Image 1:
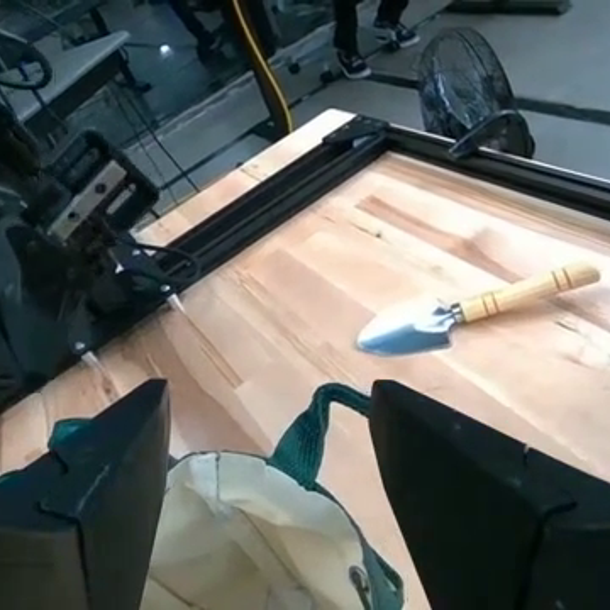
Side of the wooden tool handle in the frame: right.
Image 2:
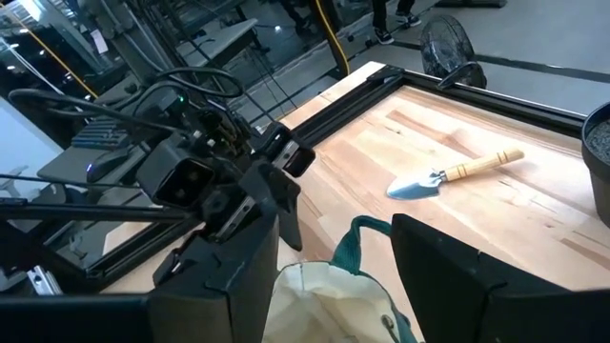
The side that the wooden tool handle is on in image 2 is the right.
